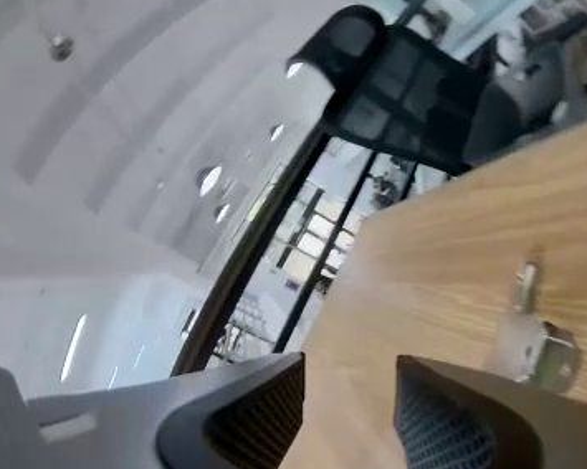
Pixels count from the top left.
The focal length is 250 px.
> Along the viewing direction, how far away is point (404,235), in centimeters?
44.4 cm
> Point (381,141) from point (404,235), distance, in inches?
9.6 in
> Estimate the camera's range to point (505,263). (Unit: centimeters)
20.5 cm
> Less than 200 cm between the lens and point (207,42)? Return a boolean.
false
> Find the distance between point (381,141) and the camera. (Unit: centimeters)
54.2 cm
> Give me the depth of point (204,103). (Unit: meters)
5.167 m
